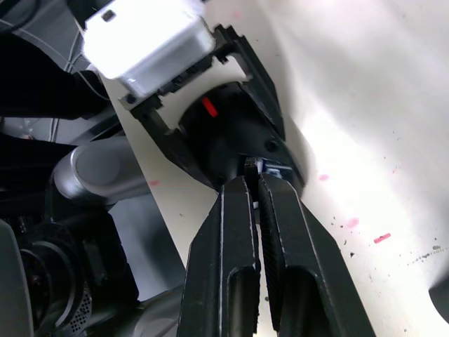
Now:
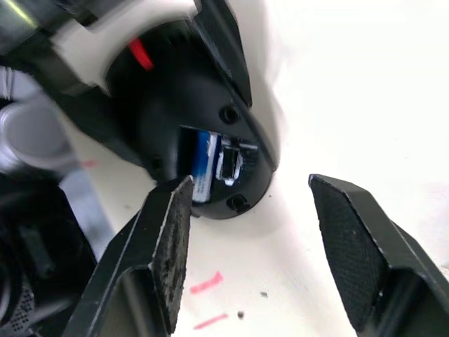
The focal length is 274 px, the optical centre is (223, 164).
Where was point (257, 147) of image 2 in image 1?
[291, 168]
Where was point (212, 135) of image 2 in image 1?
[259, 161]
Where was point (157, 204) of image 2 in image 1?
on the gripper
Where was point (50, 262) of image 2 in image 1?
[104, 272]
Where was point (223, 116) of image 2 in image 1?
[267, 147]
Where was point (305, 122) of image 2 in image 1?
[323, 153]
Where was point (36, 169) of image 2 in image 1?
[95, 196]
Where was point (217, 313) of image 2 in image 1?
hidden
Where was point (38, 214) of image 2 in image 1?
[95, 233]
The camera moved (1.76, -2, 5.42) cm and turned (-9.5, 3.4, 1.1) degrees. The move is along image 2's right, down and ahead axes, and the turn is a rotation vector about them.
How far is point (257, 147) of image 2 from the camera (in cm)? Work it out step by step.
Same point in image 1: (291, 168)
Lens distortion: small
Without the rotation = (291, 168) rotated by (9.5, -3.4, -1.1) degrees = (274, 121)
Parallax in y = 121 - 147 = -26 px
Pixels from centre = 121 - 164 = -43 px
Depth = (focal length × move down - pixels from centre × move ahead) / parallax = (274 × (-2) - (-43) × 5.42) / (-26) = (-548 - (-233.06)) / (-26) = -314.94 / (-26) = 12.1 cm
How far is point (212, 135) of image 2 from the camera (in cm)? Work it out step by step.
Same point in image 1: (259, 161)
Lens distortion: small
Without the rotation = (259, 161) rotated by (9.5, -3.4, -1.1) degrees = (242, 115)
Parallax in x = 242 - 212 = 30 px
Pixels from centre = 242 - 223 = 19 px
Depth = (focal length × move right - pixels from centre × move ahead) / parallax = (274 × 1.76 - 19 × 5.42) / 30 = (482.24 - 102.98) / 30 = 379.26 / 30 = 12.6 cm
